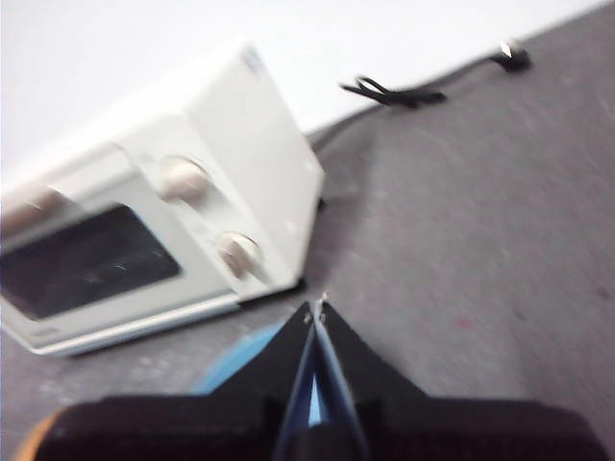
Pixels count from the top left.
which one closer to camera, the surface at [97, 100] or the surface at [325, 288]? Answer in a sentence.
That would be the surface at [325, 288].
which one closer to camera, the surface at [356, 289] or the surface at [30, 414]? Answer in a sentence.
That would be the surface at [356, 289].
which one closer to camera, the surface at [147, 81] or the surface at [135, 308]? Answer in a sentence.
That would be the surface at [135, 308].
